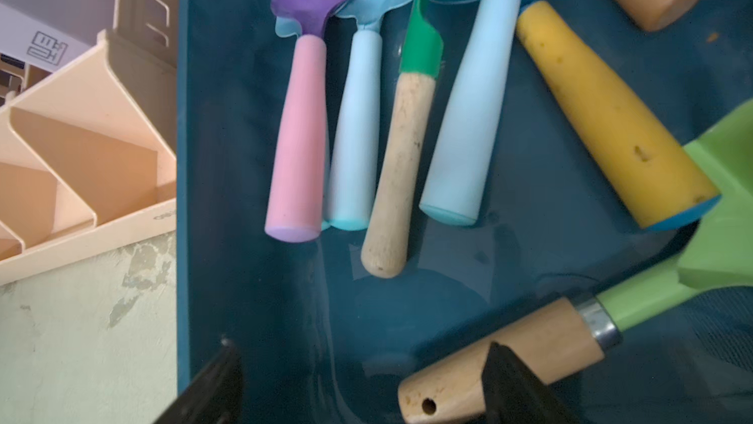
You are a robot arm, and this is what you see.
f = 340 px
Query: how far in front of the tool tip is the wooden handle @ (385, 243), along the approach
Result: That'd be 6.6 centimetres.
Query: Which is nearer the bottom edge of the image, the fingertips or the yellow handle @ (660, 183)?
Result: The fingertips are nearer the bottom of the image than the yellow handle @ (660, 183).
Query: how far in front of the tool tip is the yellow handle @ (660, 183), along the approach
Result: That'd be 4.3 centimetres.
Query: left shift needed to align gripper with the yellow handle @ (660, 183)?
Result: No.
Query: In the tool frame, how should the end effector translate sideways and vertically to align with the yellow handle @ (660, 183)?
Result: You'd move 10.2 centimetres to the right and 3.4 centimetres up.
